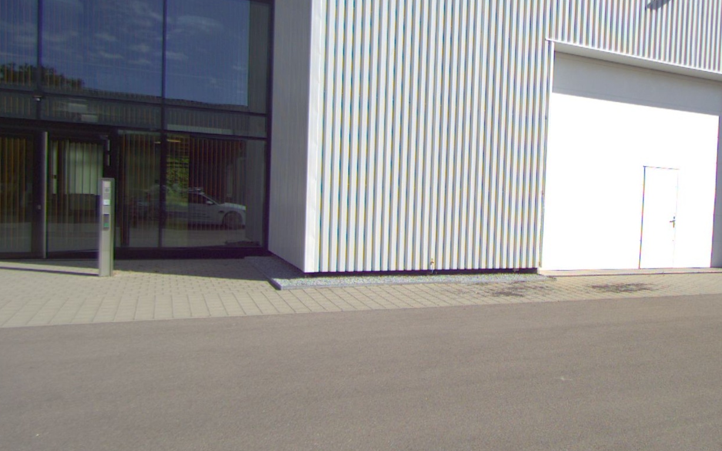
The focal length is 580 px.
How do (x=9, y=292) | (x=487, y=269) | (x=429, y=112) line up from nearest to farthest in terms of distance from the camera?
(x=9, y=292) < (x=429, y=112) < (x=487, y=269)

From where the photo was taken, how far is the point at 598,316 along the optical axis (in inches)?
289

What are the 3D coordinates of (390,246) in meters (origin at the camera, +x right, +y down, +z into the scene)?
(0.52, 0.35, 9.96)

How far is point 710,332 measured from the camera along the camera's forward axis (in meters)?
6.62

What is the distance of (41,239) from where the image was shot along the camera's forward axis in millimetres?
11748

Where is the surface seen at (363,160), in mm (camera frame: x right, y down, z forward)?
(71, -1046, 9762)

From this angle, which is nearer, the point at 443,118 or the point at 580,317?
the point at 580,317

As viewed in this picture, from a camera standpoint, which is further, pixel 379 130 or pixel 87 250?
pixel 87 250

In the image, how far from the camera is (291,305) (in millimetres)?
7653

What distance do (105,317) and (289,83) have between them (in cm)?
552

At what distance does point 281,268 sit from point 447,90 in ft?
13.7

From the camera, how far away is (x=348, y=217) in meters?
9.69

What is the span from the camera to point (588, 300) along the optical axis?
8280mm

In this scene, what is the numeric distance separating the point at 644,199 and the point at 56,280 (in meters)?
11.5

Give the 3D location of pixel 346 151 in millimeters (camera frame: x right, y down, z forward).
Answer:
(-218, -1164, 9642)

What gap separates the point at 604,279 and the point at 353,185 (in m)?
4.92

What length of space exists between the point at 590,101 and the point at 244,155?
24.7 feet

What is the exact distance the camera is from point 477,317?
727cm

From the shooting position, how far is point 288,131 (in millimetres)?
10879

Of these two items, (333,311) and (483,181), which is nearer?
(333,311)

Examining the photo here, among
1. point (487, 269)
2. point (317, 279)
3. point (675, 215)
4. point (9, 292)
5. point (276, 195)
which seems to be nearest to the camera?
point (9, 292)

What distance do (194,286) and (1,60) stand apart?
6.16m

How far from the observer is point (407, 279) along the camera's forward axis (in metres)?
9.50
